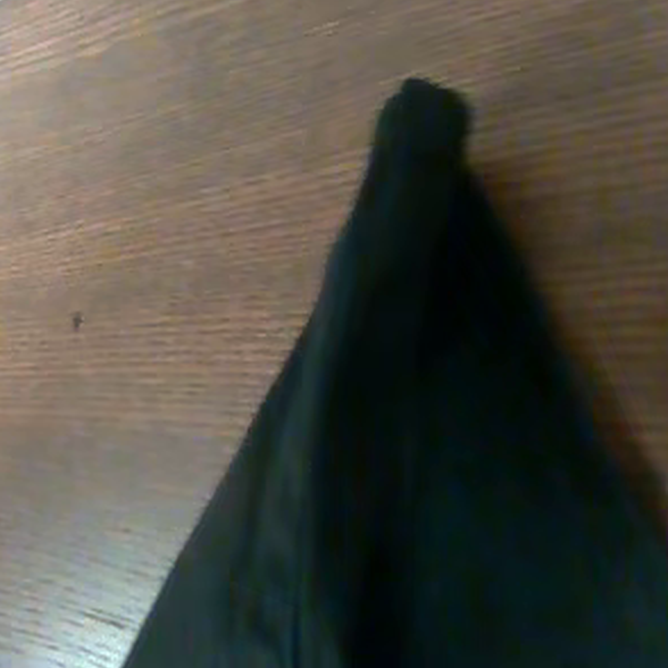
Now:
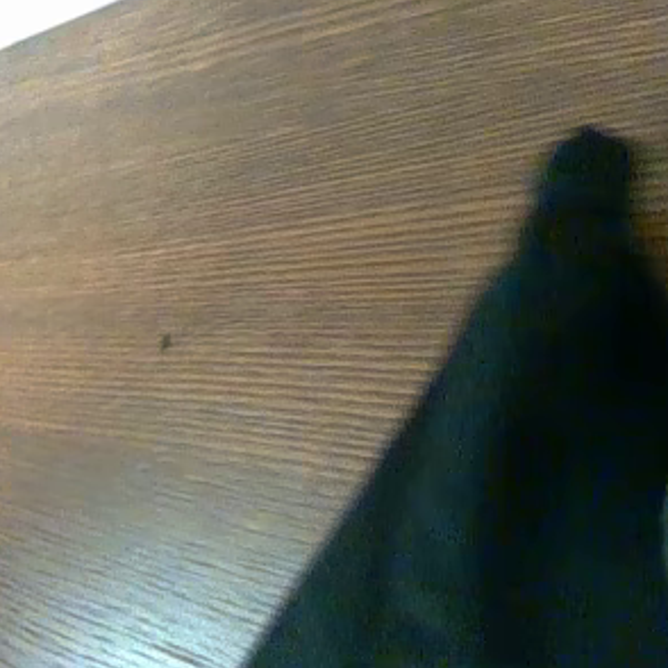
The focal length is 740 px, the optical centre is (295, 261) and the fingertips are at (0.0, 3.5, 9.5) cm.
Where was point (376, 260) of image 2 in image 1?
[259, 225]
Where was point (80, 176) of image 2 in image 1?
out of view
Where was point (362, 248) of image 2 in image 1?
[247, 215]
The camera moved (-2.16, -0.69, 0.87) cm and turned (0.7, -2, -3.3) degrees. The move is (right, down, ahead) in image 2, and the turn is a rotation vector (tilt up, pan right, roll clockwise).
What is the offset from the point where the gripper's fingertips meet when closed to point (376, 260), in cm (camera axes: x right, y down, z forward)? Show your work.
Same point in image 1: (259, 225)
Lens distortion: small
With the camera's turn undone = (259, 225) rotated by (-0.7, 2, 3.3) degrees = (287, 233)
Disparity in x = 287 - 376 = -89 px
Pixels from centre = 287 - 295 = -8 px
Depth = (focal length · move right - pixels from centre · move ahead) / disparity = (740 · (-2.16) - (-8) · 0.87) / (-89) = (-1598.4 - (-6.96)) / (-89) = -1591.44 / (-89) = 17.9 cm
Right of the camera = (x - centre x) · depth / focal length = (376 - 295) · 17.9 / 740 = 2.0 cm
Down from the camera = (y - centre y) · depth / focal length = (260 - 261) · 17.9 / 740 = 0.0 cm
From the fingertips = (right, down, depth) - fingertips = (2.0, 0.0, 17.9) - (0.0, 3.5, 9.5) = (2.0, -3.5, 8.4) cm
Would the fingertips close on that exact spot? no
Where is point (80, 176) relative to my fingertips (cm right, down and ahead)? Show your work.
Same point in image 1: out of view, so can't triangulate
Estimated depth ≈ 25.5 cm
Right of the camera = (x - centre x) · depth / focal length = (80 - 295) · 25.5 / 740 = -7.4 cm
Down from the camera = (y - centre y) · depth / focal length = (176 - 261) · 25.5 / 740 = -2.9 cm
From the fingertips = (right, down, depth) - fingertips = (-7.4, -2.9, 25.5) - (0.0, 3.5, 9.5) = (-7.4, -6.4, 16.0) cm
Would the fingertips close on that exact spot? no
